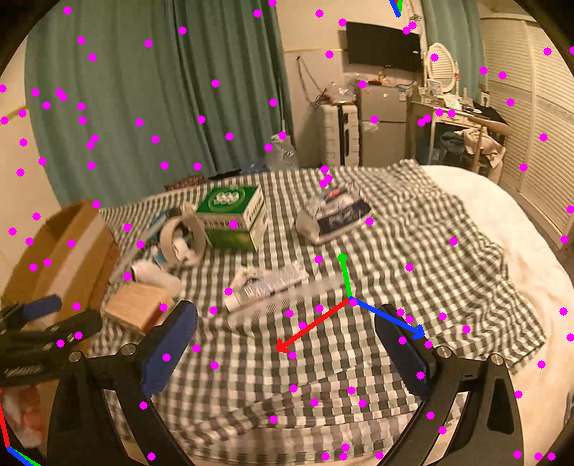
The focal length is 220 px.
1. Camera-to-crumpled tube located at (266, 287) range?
Approximately 0.272 m.
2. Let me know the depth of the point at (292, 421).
Approximately 0.156 m.
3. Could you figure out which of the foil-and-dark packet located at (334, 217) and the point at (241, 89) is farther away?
The point at (241, 89).
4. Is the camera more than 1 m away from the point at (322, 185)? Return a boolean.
False
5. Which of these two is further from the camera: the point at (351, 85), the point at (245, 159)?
The point at (245, 159).
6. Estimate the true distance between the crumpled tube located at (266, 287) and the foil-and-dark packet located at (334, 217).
Approximately 0.143 m.
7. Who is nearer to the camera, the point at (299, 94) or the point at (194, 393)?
The point at (194, 393).
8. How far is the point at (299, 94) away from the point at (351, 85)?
Approximately 0.453 m.
